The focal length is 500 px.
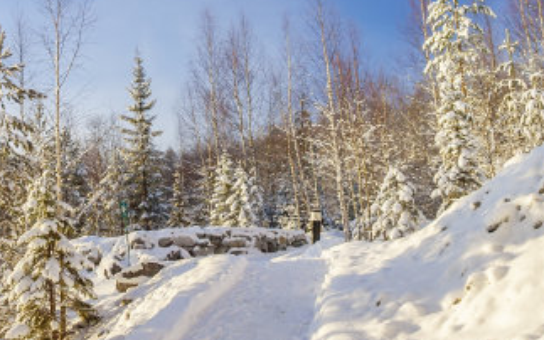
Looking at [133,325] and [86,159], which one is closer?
[133,325]

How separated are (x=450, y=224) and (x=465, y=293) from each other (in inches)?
103

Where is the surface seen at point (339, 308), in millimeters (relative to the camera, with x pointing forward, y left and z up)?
(8572, -1022, -2214)

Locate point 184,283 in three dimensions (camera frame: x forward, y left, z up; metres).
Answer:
(11.16, 1.99, -2.50)

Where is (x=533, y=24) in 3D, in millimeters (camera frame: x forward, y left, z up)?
(19757, -9513, 5476)

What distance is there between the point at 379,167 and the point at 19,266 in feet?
71.6

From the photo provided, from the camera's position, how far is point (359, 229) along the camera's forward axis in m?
23.5

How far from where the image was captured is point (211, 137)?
33.2m

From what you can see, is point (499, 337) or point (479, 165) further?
point (479, 165)

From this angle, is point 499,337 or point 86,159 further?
point 86,159

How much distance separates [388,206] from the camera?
17881mm

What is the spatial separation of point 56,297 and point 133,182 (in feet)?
57.7

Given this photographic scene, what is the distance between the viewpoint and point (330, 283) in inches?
402

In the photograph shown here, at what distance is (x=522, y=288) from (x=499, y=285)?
0.40m

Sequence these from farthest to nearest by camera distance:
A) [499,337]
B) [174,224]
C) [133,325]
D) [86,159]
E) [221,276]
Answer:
[86,159] > [174,224] > [221,276] > [133,325] > [499,337]

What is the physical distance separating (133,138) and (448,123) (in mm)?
19030

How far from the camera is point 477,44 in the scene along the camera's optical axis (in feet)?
62.9

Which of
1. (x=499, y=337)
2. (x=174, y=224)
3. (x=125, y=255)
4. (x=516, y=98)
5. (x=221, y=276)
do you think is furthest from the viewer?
(x=174, y=224)

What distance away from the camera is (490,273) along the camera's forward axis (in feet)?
22.2

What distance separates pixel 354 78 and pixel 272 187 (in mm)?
22280

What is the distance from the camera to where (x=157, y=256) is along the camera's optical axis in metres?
16.2

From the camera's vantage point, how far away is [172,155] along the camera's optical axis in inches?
2077

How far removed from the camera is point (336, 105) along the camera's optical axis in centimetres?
2262
